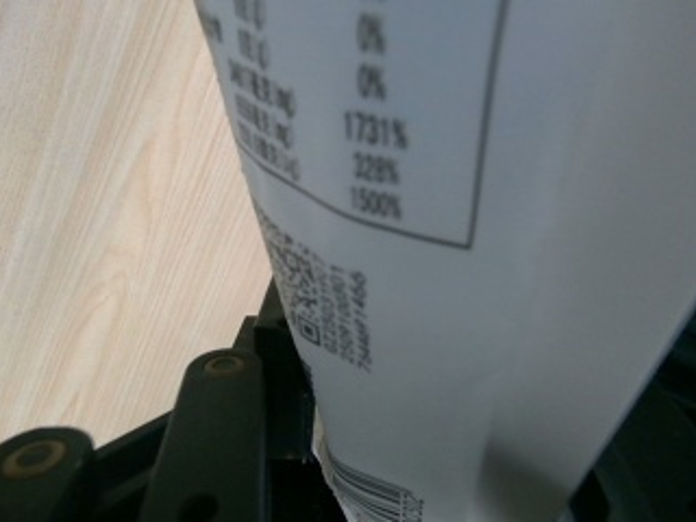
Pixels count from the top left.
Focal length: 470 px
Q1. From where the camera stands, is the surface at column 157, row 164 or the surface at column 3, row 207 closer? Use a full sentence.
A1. In the comparison between the surface at column 157, row 164 and the surface at column 3, row 207, the closer to the camera is the surface at column 3, row 207.

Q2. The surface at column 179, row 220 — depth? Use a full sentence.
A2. The surface at column 179, row 220 is at a depth of 27.8 centimetres.

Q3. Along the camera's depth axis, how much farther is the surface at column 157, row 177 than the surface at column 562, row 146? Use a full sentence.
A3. The surface at column 157, row 177 is farther from the camera than the surface at column 562, row 146 by 20.2 centimetres.

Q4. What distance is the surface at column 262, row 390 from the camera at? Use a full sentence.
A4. The distance between the lens and the surface at column 262, row 390 is 7.0 centimetres.

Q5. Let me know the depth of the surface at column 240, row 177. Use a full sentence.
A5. From the viewpoint of this photo, the surface at column 240, row 177 is 31.6 centimetres away.

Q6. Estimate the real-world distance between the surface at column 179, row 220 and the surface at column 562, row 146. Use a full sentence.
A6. As the crow flies, the surface at column 179, row 220 to the surface at column 562, row 146 is 26.5 centimetres.

